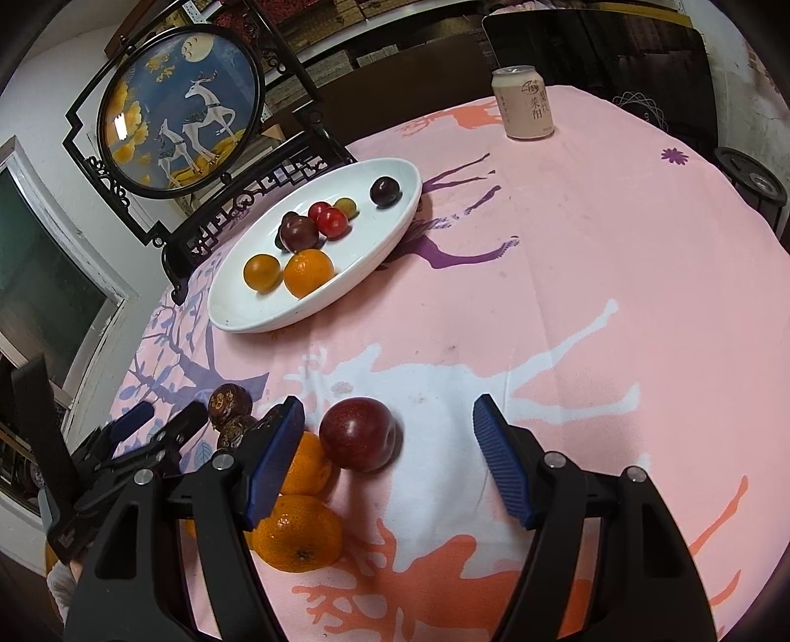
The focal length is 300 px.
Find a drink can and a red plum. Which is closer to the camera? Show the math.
Drink can: pixel (526, 100), depth ≈ 24.8 cm
Red plum: pixel (357, 435), depth ≈ 13.0 cm
Comparison: 13.0 < 24.8
Answer: red plum
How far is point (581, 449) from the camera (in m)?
0.11
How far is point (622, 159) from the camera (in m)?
0.20
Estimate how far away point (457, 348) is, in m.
0.17
